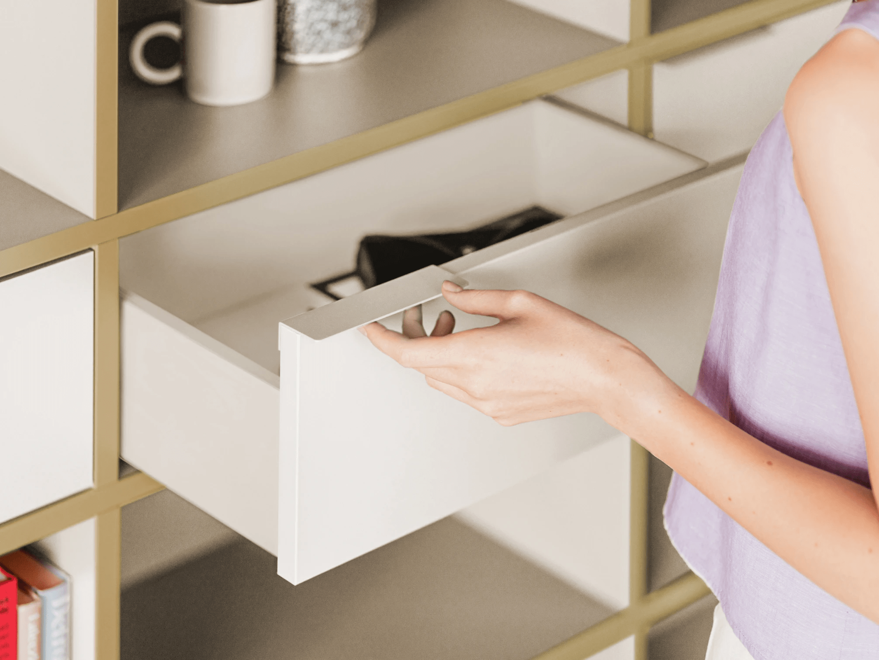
The drawer front panel at (448,445) appears at a camera distance of 1.2 metres.
